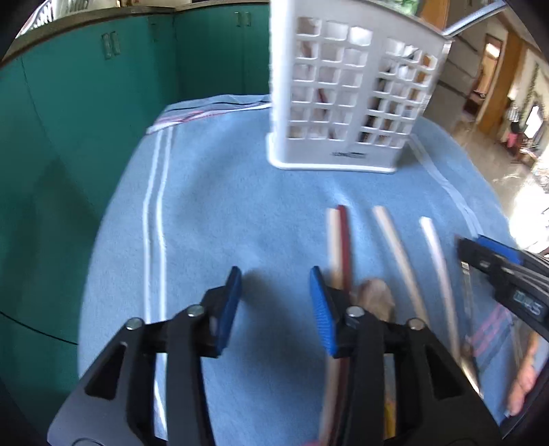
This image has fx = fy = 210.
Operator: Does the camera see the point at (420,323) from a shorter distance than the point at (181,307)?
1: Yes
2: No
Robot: 1
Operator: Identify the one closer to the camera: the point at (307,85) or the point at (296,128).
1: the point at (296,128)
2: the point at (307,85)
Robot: 2
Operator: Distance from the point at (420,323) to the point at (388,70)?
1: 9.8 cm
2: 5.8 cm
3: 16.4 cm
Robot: 3
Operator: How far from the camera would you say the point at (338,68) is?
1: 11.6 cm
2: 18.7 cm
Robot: 1
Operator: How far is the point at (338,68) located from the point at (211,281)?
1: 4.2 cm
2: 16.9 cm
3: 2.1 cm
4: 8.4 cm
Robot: 2
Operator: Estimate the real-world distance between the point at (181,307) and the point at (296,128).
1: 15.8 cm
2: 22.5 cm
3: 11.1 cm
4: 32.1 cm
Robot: 1
